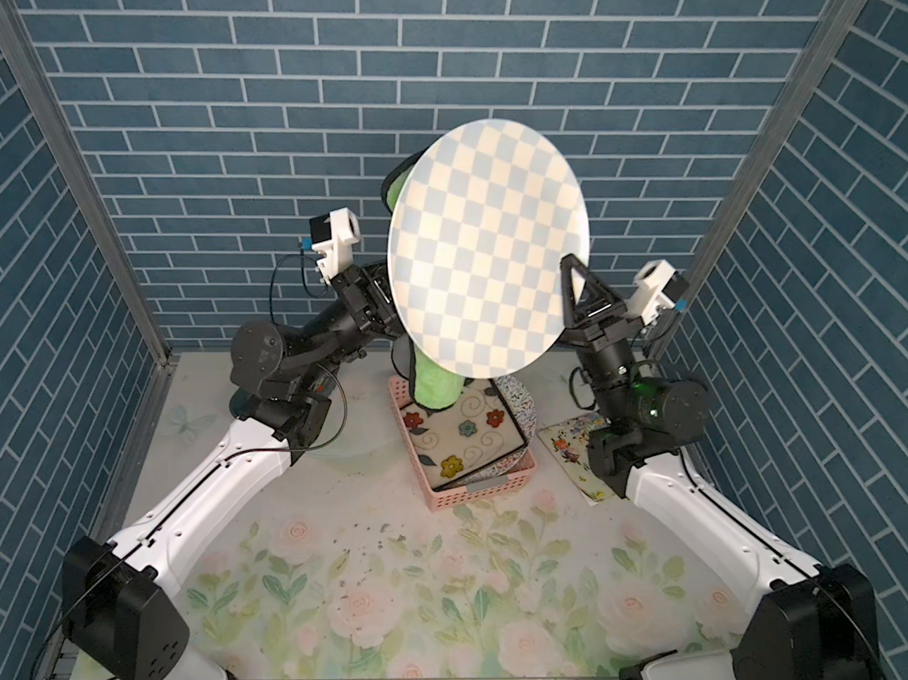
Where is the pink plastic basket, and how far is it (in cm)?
(506, 474), 94.1 cm
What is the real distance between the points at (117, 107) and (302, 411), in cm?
67.0
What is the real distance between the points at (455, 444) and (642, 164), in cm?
60.9
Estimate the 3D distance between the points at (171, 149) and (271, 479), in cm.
68.1
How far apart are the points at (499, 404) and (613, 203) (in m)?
0.437
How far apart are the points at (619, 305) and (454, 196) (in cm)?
22.6
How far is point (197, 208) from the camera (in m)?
0.988
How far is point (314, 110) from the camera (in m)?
0.847
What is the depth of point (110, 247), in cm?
102.4
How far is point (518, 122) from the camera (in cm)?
50.4
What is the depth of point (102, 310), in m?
1.026
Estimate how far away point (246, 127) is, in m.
0.872
